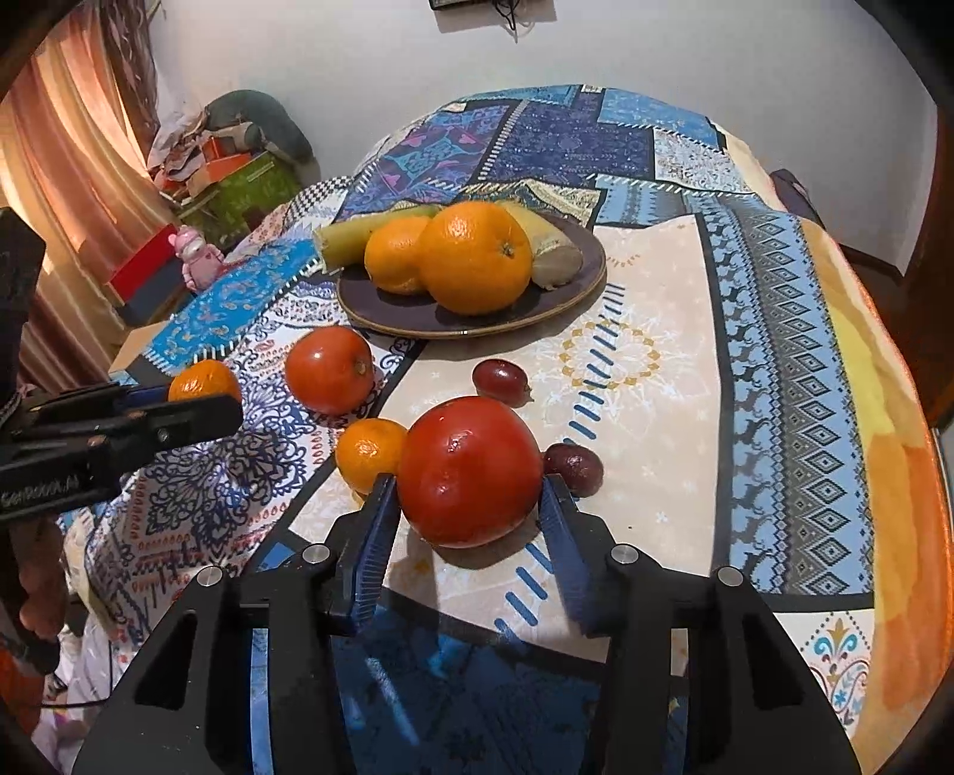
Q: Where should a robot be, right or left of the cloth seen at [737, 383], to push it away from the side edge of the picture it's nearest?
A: right
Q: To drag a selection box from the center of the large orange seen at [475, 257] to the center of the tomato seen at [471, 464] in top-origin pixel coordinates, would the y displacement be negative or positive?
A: positive
